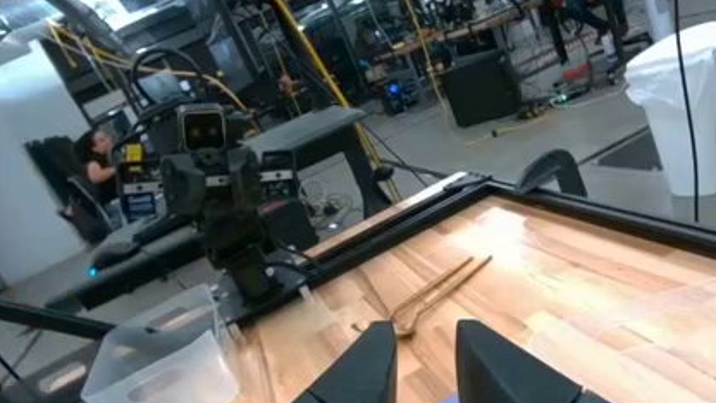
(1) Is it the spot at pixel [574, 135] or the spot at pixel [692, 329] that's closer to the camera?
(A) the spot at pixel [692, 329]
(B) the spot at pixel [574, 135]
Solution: A
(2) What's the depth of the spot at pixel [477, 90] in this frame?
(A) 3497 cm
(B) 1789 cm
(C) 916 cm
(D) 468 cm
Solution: D
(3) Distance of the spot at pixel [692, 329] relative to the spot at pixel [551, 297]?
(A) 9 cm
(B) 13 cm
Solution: B
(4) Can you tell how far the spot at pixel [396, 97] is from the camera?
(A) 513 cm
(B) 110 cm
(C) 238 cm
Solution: A
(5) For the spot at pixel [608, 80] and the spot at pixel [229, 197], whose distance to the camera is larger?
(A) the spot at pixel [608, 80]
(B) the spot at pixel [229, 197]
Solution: A
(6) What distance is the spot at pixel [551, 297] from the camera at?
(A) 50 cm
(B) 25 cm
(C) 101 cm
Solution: A
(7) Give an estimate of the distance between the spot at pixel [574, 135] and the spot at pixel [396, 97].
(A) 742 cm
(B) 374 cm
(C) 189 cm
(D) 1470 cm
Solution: C
